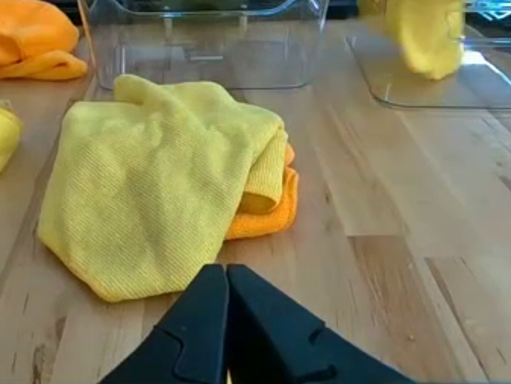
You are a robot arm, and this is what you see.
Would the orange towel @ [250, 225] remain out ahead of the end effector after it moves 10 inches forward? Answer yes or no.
No.

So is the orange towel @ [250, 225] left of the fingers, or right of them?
right

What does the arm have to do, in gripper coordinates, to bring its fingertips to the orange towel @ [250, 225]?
Right: 1.3 inches; down: 2.8 inches; forward: 7.9 inches.

